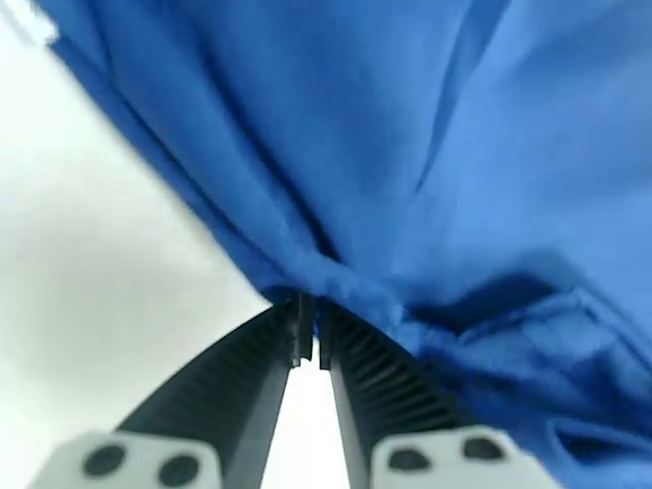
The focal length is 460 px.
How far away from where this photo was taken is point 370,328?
114mm

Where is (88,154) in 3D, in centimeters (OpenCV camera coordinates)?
(-6.9, -2.5, 12.8)

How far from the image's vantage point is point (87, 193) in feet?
0.427

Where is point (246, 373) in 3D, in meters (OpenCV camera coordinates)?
(-0.019, 0.027, 0.098)

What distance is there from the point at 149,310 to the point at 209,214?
0.114 feet

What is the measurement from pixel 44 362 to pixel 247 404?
89 mm

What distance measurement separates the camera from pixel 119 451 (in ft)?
0.240

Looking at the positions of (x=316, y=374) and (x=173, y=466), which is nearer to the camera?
(x=173, y=466)

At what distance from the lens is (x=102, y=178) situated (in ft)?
0.425

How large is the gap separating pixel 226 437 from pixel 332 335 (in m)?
0.040

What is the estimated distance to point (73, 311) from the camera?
13.7 cm

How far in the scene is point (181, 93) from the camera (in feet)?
0.402

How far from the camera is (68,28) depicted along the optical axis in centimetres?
11.9

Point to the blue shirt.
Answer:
(428, 184)

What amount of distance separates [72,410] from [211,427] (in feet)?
0.290

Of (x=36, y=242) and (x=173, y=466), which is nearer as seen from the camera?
(x=173, y=466)

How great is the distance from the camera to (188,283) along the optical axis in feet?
0.448
